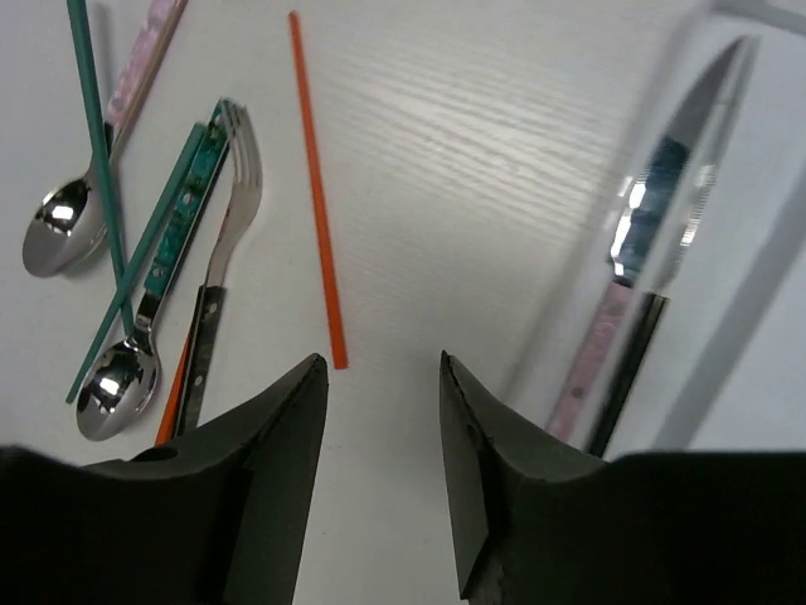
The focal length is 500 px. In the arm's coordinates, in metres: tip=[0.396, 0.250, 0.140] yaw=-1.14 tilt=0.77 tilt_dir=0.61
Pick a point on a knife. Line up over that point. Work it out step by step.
Knife: at (674, 151)
Where the gripper would land: (430, 312)
Gap right in the image ~ 0.115 m
Gap up in the image ~ 0.081 m
Image right, in the arm's axes = (cos(yaw), sin(yaw)) = (cos(-1.14), sin(-1.14)) = (0.418, -0.909)
Image up, in the arm's axes = (-sin(yaw), cos(yaw)) = (0.909, 0.418)
Move = gap right * image right + gap up * image up = 0.115 * (0.418, -0.909) + 0.081 * (0.909, 0.418) = (0.122, -0.071) m
Goal = tip + move = (0.396, 0.250) + (0.122, -0.071) = (0.518, 0.179) m
Length of the move = sqrt(0.122**2 + (-0.071)**2) = 0.141 m
Lined up to begin with (within 0.02 m)? 0.141 >= 0.02, so no
